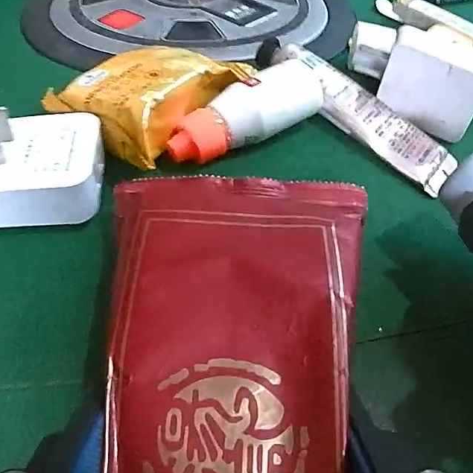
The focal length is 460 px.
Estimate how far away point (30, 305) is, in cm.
14.6
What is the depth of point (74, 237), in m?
0.162
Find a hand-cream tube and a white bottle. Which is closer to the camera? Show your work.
Hand-cream tube: pixel (351, 108), depth ≈ 19.8 cm
White bottle: pixel (281, 94), depth ≈ 17.7 cm
Depths: 17.7 < 19.8
Answer: white bottle
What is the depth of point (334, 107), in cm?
19.9
